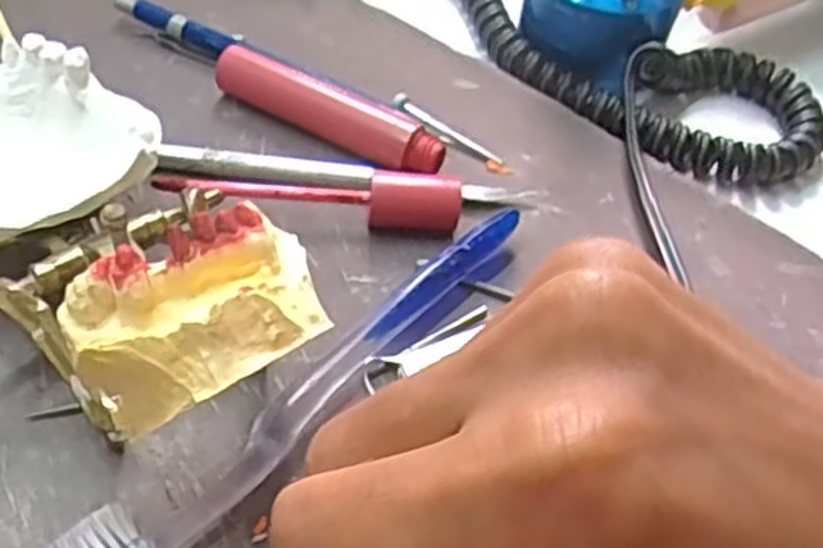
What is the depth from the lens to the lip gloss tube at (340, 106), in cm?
31.5
